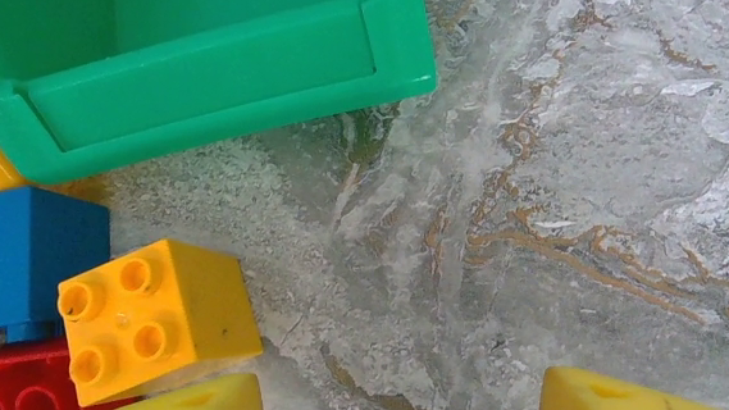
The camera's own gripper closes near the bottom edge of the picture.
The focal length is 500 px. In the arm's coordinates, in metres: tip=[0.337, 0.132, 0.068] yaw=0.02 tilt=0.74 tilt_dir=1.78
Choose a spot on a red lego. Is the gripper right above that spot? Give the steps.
Red lego: pixel (28, 385)
Going straight down, the gripper lands at: (432, 379)
Error right in the picture ≈ -0.110 m
Error up in the picture ≈ 0.000 m
Picture right, in the arm's axes = (cos(yaw), sin(yaw)) = (cos(0.02), sin(0.02)) = (1.000, 0.020)
Picture up, in the arm's axes = (-sin(yaw), cos(yaw)) = (-0.020, 1.000)
Move = error right · picture right + error up · picture up = -0.110 · (1.000, 0.020) + 0.000 · (-0.020, 1.000) = (-0.110, -0.002) m
Target = tip + move = (0.337, 0.132) + (-0.110, -0.002) = (0.227, 0.130) m
Distance to move = √((-0.110)² + (-0.002)²) = 0.110 m
Lined up (within 0.02 m)? 0.110 ≥ 0.02, so no
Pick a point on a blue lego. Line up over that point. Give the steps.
Blue lego: pixel (45, 237)
Going straight down, the gripper lands at: (432, 379)
Error right in the picture ≈ -0.107 m
Error up in the picture ≈ 0.041 m
Picture right, in the arm's axes = (cos(yaw), sin(yaw)) = (cos(0.02), sin(0.02)) = (1.000, 0.020)
Picture up, in the arm's axes = (-sin(yaw), cos(yaw)) = (-0.020, 1.000)
Move = error right · picture right + error up · picture up = -0.107 · (1.000, 0.020) + 0.041 · (-0.020, 1.000) = (-0.108, 0.039) m
Target = tip + move = (0.337, 0.132) + (-0.108, 0.039) = (0.229, 0.171) m
Distance to move = √((-0.108)² + 0.039²) = 0.115 m
Lined up before the move (within 0.02 m)? 0.115 ≥ 0.02, so no
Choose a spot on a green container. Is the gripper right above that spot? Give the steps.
Green container: pixel (156, 26)
Going straight down, the gripper lands at: (432, 379)
Error right in the picture ≈ -0.096 m
Error up in the picture ≈ 0.123 m
Picture right, in the arm's axes = (cos(yaw), sin(yaw)) = (cos(0.02), sin(0.02)) = (1.000, 0.020)
Picture up, in the arm's axes = (-sin(yaw), cos(yaw)) = (-0.020, 1.000)
Move = error right · picture right + error up · picture up = -0.096 · (1.000, 0.020) + 0.123 · (-0.020, 1.000) = (-0.098, 0.121) m
Target = tip + move = (0.337, 0.132) + (-0.098, 0.121) = (0.239, 0.253) m
Distance to move = √((-0.098)² + 0.121²) = 0.156 m
Lined up (within 0.02 m)? 0.156 ≥ 0.02, so no
